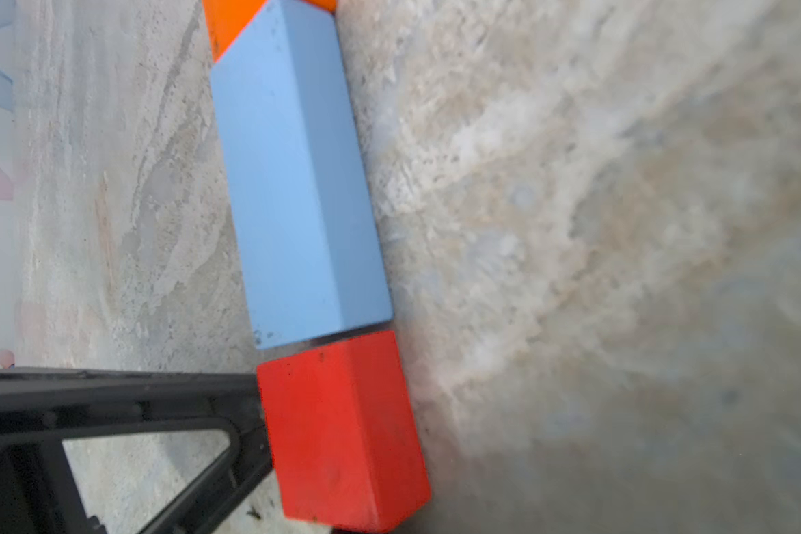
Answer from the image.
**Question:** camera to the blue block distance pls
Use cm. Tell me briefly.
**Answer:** Depth: 8.4 cm.

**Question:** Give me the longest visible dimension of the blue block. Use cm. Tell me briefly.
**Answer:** 6.0 cm, roughly.

